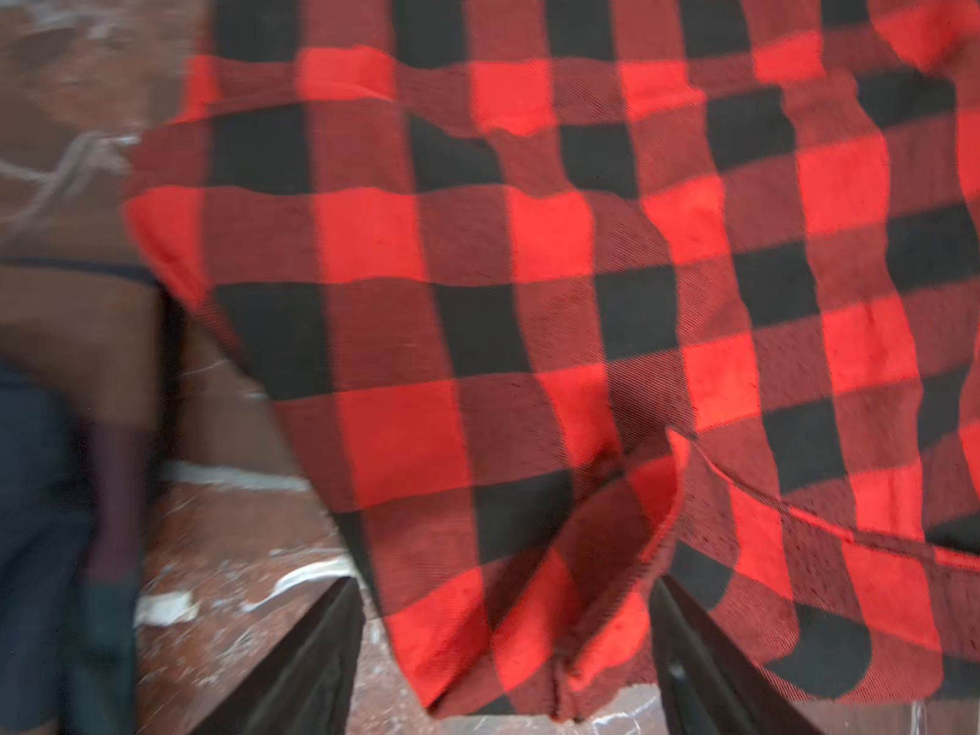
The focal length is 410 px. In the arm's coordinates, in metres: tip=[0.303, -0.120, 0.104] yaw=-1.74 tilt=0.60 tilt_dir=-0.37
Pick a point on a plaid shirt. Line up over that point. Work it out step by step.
Plaid shirt: pixel (645, 282)
Going straight down, the gripper lands at: (479, 526)
Gap right in the image ≈ 0.079 m
Gap up in the image ≈ 0.100 m
Image right, in the arm's axes = (cos(yaw), sin(yaw)) = (cos(-1.74), sin(-1.74)) = (-0.168, -0.986)
Image up, in the arm's axes = (-sin(yaw), cos(yaw)) = (0.986, -0.168)
Move = gap right × image right + gap up × image up = 0.079 × (-0.168, -0.986) + 0.100 × (0.986, -0.168) = (0.085, -0.095) m
Goal = tip + move = (0.303, -0.120) + (0.085, -0.095) = (0.388, -0.215) m
Distance to move = √(0.085² + (-0.095)²) = 0.127 m
Lined up already (within 0.02 m)? 0.127 ≥ 0.02, so no
